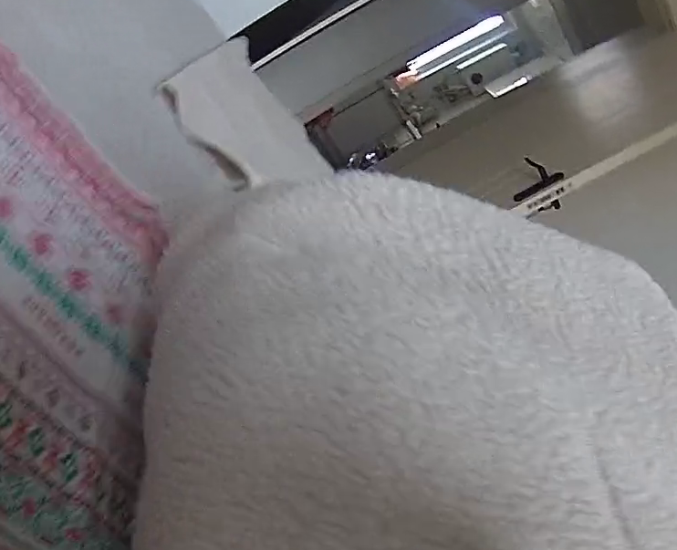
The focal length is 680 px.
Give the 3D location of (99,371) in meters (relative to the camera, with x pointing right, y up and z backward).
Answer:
(-0.101, -0.039, -0.274)

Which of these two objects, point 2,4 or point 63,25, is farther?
point 63,25

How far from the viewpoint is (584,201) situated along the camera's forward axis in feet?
6.848

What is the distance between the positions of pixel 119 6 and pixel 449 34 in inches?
130.59

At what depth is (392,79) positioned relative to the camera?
4.090 meters

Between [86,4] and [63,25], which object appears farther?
[86,4]

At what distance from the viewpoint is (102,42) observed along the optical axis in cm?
55.9

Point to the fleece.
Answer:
(391, 410)

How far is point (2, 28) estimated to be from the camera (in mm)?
389

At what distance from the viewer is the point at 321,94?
12.321 feet

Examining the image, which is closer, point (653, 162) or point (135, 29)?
point (135, 29)

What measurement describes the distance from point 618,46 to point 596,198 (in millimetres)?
991

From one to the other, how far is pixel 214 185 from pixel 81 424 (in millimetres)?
401

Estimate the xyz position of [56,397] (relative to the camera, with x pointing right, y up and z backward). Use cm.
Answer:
(-10.7, -4.3, -23.7)

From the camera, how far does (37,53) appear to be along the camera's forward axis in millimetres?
422

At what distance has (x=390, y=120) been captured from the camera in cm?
428.2

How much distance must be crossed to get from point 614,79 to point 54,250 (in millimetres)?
2533

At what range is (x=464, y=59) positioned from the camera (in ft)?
13.085
